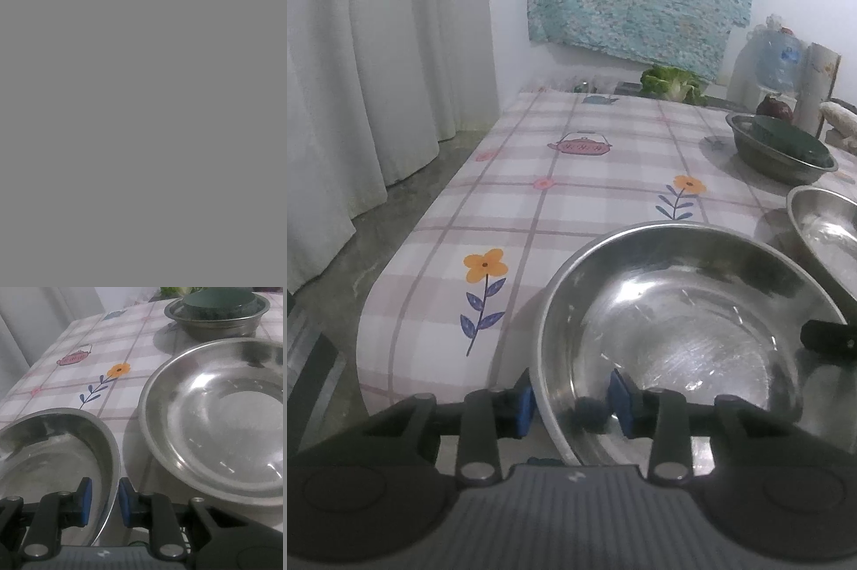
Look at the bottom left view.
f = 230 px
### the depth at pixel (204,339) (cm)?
30.0

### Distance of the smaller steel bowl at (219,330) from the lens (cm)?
27.0

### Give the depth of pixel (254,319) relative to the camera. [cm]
25.1

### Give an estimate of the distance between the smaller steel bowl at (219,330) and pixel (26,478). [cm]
28.4

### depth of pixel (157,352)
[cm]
32.8

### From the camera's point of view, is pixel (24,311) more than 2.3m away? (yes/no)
No

